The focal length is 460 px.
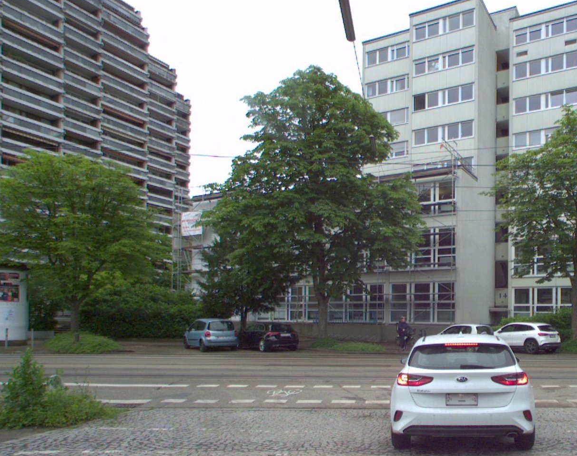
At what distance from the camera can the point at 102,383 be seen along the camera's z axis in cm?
1282

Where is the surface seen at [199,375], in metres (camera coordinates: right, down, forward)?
(-2.40, 4.11, 13.78)

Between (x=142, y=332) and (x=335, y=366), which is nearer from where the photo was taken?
(x=335, y=366)

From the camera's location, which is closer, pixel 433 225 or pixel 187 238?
pixel 433 225

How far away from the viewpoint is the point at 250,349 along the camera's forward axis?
976 inches

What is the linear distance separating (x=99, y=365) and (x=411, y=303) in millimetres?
20044

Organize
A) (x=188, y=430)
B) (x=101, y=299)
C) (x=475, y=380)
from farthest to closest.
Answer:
(x=101, y=299), (x=188, y=430), (x=475, y=380)

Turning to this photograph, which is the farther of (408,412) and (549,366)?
(549,366)

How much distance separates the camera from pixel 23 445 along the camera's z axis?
260 inches

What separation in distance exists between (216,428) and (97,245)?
73.2 feet

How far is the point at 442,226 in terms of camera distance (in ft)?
101

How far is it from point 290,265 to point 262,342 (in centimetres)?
655

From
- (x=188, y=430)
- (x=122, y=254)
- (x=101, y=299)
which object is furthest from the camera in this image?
(x=101, y=299)

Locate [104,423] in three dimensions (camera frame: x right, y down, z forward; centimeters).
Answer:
(-280, 308, 802)

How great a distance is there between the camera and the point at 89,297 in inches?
1129

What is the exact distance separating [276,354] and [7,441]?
15.3 m

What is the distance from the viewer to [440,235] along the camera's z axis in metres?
30.8

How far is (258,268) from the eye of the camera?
25913 mm

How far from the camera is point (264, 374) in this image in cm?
1339

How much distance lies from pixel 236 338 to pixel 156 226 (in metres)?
9.48

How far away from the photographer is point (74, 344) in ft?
81.4

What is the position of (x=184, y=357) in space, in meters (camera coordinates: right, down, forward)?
(-4.14, 5.33, 20.60)

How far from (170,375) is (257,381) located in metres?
3.03
